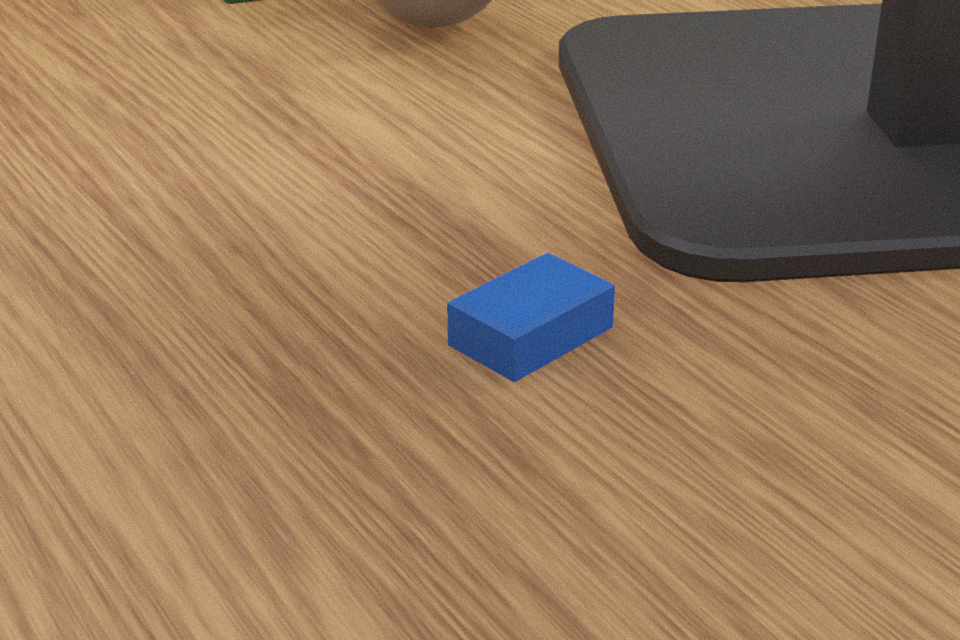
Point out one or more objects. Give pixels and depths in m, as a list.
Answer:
- block (530,316): 0.352 m

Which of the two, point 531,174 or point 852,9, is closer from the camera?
point 531,174

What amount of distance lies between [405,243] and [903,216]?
13.1cm

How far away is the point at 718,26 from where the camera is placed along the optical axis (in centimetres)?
51.8

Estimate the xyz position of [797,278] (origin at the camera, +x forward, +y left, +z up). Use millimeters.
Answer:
(393, -81, 11)

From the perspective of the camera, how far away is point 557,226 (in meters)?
0.42

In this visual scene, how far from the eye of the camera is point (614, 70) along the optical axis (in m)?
0.49

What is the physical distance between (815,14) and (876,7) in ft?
0.08

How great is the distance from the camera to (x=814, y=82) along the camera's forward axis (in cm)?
47.7

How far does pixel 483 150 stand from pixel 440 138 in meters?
0.02

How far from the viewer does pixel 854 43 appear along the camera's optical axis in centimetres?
50.4

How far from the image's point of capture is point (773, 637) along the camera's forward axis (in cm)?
28.2

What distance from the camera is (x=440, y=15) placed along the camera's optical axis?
52.6 centimetres

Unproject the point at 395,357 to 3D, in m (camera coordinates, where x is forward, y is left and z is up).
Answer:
(0.363, 0.020, -0.009)

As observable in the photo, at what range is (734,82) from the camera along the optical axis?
0.48 metres

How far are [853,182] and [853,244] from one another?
0.04 m

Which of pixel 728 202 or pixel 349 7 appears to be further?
pixel 349 7

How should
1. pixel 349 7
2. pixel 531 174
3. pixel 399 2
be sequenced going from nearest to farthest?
pixel 531 174
pixel 399 2
pixel 349 7
